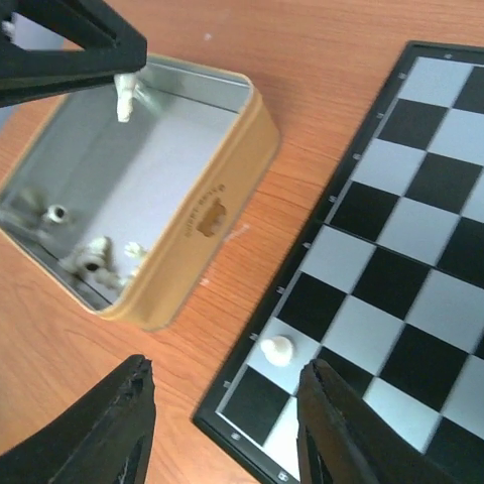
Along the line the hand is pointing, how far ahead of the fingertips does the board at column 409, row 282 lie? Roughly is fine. 11 centimeters.
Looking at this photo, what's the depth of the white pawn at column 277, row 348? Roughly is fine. 21 centimeters.
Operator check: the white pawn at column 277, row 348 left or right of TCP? Right.
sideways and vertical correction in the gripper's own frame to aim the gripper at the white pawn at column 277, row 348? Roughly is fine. 3 centimeters right / 8 centimeters down.
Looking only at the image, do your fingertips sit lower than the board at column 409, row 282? Yes.
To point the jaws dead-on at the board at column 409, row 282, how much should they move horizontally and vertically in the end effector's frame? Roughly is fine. 10 centimeters right / 4 centimeters down.
